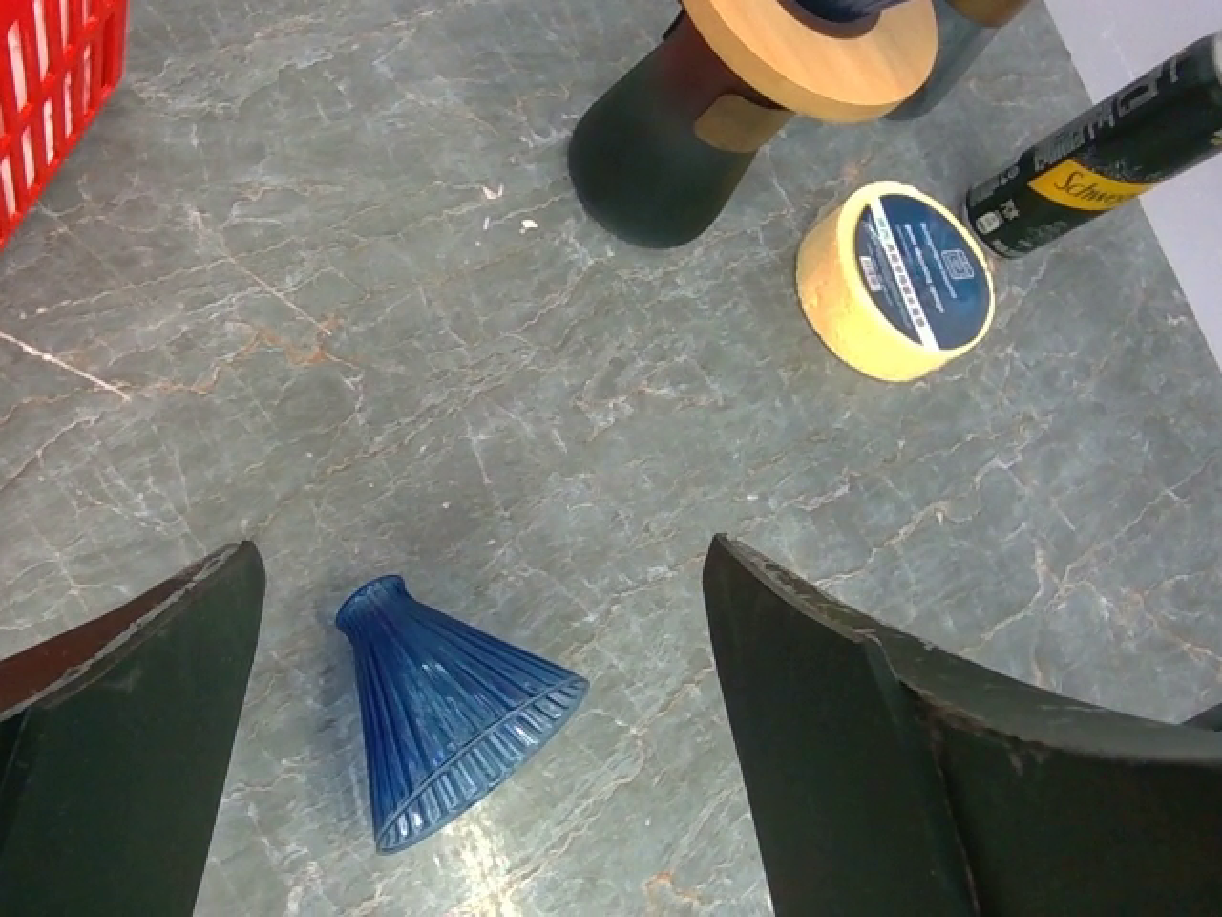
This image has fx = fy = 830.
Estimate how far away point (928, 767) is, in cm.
7.4
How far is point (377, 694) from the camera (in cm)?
30.2
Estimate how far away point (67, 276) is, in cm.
34.1
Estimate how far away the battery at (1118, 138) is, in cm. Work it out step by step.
Physical span ≈ 5.4 cm
Opposite edges: (1100, 103), (1147, 190)
Apparent span = √((1147 − 1100)² + (190 − 103)²) = 99 px
Distance = focal length × physical span ÷ apparent span = 830 × 5.4 ÷ 99 = 45.3 cm
